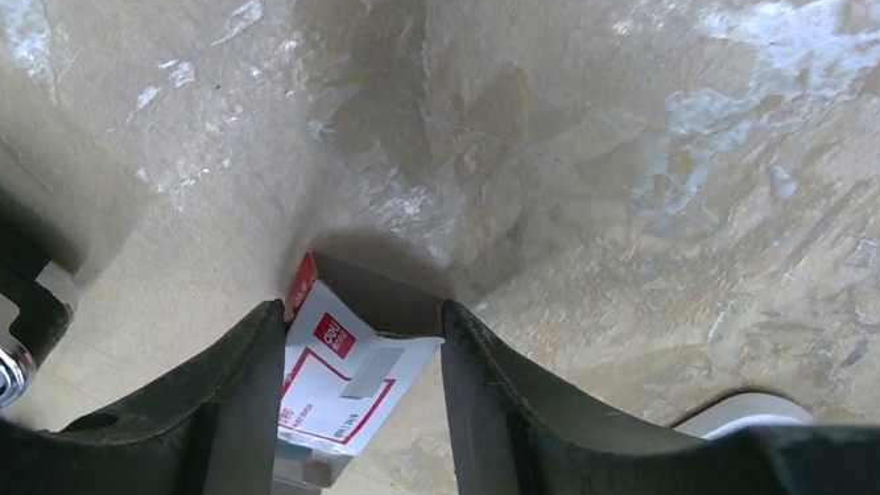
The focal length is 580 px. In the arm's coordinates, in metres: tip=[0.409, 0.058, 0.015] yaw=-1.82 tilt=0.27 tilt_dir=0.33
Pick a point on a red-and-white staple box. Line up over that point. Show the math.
Red-and-white staple box: at (346, 376)
Where the gripper would land: (362, 346)
Gap right in the image ~ -0.003 m
Gap up in the image ~ -0.007 m
Image right, in the arm's axes = (cos(yaw), sin(yaw)) = (cos(-1.82), sin(-1.82)) = (-0.247, -0.969)
Image up, in the arm's axes = (-sin(yaw), cos(yaw)) = (0.969, -0.247)
Move = gap right * image right + gap up * image up = -0.003 * (-0.247, -0.969) + (-0.007) * (0.969, -0.247) = (-0.006, 0.005) m
New position = tip + move = (0.409, 0.058) + (-0.006, 0.005) = (0.403, 0.063) m
Distance to move = sqrt((-0.006)**2 + 0.005**2) = 0.008 m
Lined up already (within 0.02 m)? 0.008 < 0.02, so yes
